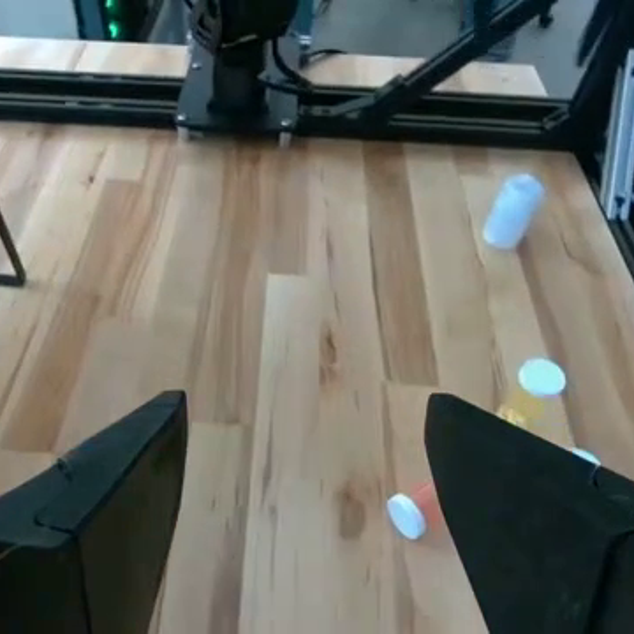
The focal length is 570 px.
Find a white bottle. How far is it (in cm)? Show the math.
Location: (518, 199)
Opposite edges: (495, 248), (530, 174)
Apparent size = √((530 − 495)² + (248 − 174)²) = 82 px
True size ≈ 6.8 cm
Depth = focal length × true size ÷ apparent size = 570 × 6.8 ÷ 82 = 47.3 cm
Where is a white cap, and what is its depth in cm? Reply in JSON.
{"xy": [405, 513], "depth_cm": 34.1}
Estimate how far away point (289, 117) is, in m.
0.590
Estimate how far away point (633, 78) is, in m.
0.521
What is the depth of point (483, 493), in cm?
8.4
